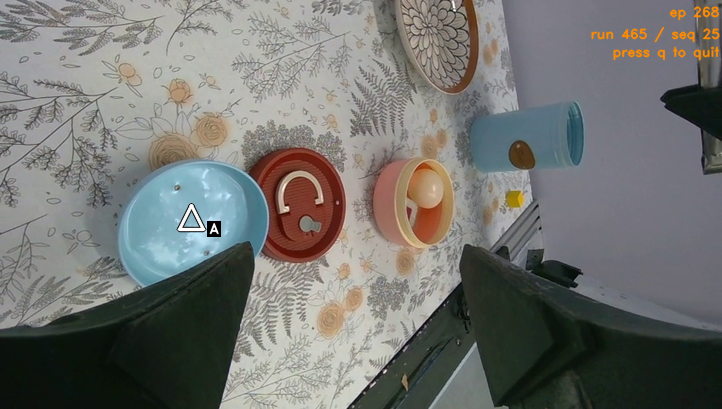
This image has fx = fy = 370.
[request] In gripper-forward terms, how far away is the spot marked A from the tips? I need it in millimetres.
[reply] ~101 mm
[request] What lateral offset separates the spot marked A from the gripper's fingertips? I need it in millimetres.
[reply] 136 mm to the left
